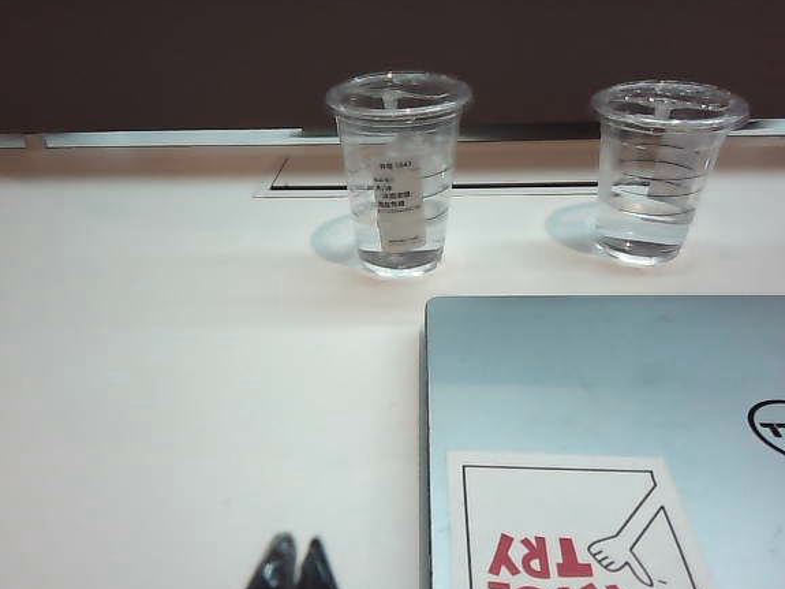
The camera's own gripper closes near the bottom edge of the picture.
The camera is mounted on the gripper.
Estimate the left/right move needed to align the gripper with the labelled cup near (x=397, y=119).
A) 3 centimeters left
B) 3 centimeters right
B)
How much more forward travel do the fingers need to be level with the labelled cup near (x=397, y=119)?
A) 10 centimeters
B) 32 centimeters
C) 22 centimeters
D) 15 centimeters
B)
